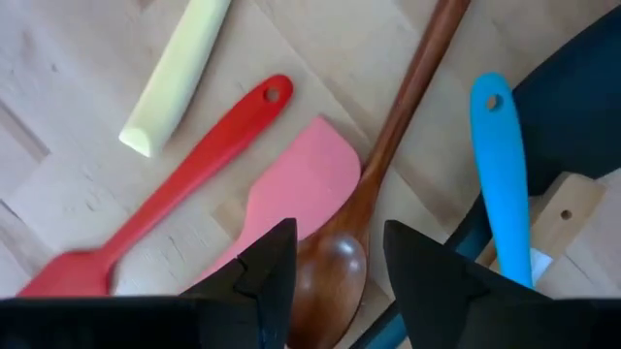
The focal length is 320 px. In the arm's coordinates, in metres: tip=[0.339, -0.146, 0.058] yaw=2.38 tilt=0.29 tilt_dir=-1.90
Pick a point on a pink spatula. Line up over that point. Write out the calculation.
Pink spatula: pixel (303, 189)
Going straight down, the gripper lands at: (345, 210)
Error right in the image: about -0.020 m
Error up in the image: about 0.009 m
Image right, in the arm's axes = (cos(yaw), sin(yaw)) = (cos(2.38), sin(2.38)) = (-0.724, 0.690)
Image up, in the arm's axes = (-sin(yaw), cos(yaw)) = (-0.690, -0.724)
Move = error right * image right + error up * image up = -0.020 * (-0.724, 0.690) + 0.009 * (-0.690, -0.724) = (0.008, -0.020) m
Target = tip + move = (0.339, -0.146) + (0.008, -0.020) = (0.347, -0.166) m
Length of the move = sqrt(0.008^2 + (-0.020)^2) = 0.022 m
Lined up before moving (within 0.02 m)? 0.022 >= 0.02, so no
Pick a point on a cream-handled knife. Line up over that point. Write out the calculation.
Cream-handled knife: pixel (160, 107)
Going straight down, the gripper lands at: (345, 210)
Error right in the image: about -0.084 m
Error up in the image: about 0.048 m
Image right, in the arm's axes = (cos(yaw), sin(yaw)) = (cos(2.38), sin(2.38)) = (-0.724, 0.690)
Image up, in the arm's axes = (-sin(yaw), cos(yaw)) = (-0.690, -0.724)
Move = error right * image right + error up * image up = -0.084 * (-0.724, 0.690) + 0.048 * (-0.690, -0.724) = (0.028, -0.093) m
Target = tip + move = (0.339, -0.146) + (0.028, -0.093) = (0.367, -0.239) m
Length of the move = sqrt(0.028^2 + (-0.093)^2) = 0.097 m
Lined up before moving (within 0.02 m)? 0.097 >= 0.02, so no
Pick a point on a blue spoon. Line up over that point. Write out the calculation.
Blue spoon: pixel (497, 135)
Going straight down, the gripper lands at: (345, 210)
Error right in the image: about 0.057 m
Error up in the image: about 0.033 m
Image right, in the arm's axes = (cos(yaw), sin(yaw)) = (cos(2.38), sin(2.38)) = (-0.724, 0.690)
Image up, in the arm's axes = (-sin(yaw), cos(yaw)) = (-0.690, -0.724)
Move = error right * image right + error up * image up = 0.057 * (-0.724, 0.690) + 0.033 * (-0.690, -0.724) = (-0.064, 0.015) m
Target = tip + move = (0.339, -0.146) + (-0.064, 0.015) = (0.275, -0.131) m
Length of the move = sqrt((-0.064)^2 + 0.015^2) = 0.066 m
Lined up before moving (within 0.02 m)? 0.066 >= 0.02, so no
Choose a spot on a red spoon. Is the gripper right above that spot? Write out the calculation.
Red spoon: pixel (76, 275)
Going straight down, the gripper lands at: (345, 210)
Error right in the image: about -0.150 m
Error up in the image: about -0.042 m
Image right, in the arm's axes = (cos(yaw), sin(yaw)) = (cos(2.38), sin(2.38)) = (-0.724, 0.690)
Image up, in the arm's axes = (-sin(yaw), cos(yaw)) = (-0.690, -0.724)
Move = error right * image right + error up * image up = -0.150 * (-0.724, 0.690) + (-0.042) * (-0.690, -0.724) = (0.138, -0.073) m
Target = tip + move = (0.339, -0.146) + (0.138, -0.073) = (0.477, -0.219) m
Length of the move = sqrt(0.138^2 + (-0.073)^2) = 0.156 m
Lined up (within 0.02 m)? 0.156 >= 0.02, so no
